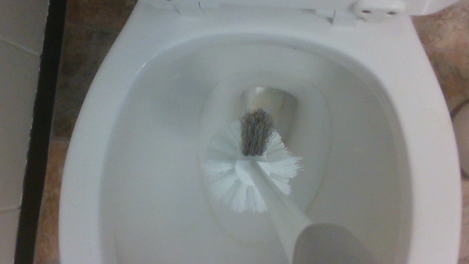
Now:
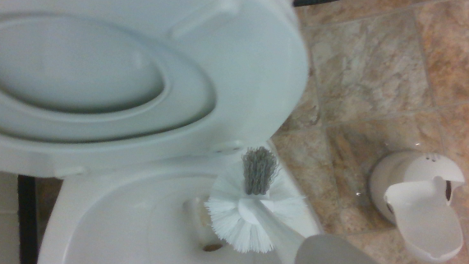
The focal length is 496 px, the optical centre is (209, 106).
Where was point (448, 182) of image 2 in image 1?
out of view
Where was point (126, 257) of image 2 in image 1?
[173, 130]
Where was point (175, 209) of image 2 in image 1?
[232, 94]
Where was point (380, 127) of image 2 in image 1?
out of view
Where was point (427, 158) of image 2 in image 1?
out of view
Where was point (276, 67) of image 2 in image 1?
out of view
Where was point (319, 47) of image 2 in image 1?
out of view
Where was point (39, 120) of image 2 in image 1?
out of view
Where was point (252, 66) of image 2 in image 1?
out of view
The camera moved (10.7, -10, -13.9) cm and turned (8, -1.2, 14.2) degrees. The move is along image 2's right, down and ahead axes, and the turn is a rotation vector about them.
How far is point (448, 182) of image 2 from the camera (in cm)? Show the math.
In image 1: out of view, so can't triangulate
Depth: about 81.0 cm
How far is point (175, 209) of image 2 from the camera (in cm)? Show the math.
In image 1: (232, 94)
Lens distortion: small
With the camera's turn undone = (232, 94) rotated by (-8, 1.2, -14.2) degrees = (247, 156)
Disparity in x = 247 - 175 = 72 px
Pixels from centre = 247 - 209 = 38 px
Depth = (focal length * move right - pixels from centre * move ahead) / disparity = (496 * 10.7 - 38 * (-13.9)) / 72 = (5307.2 - (-528.2)) / 72 = 5835.4 / 72 = 81.0 cm
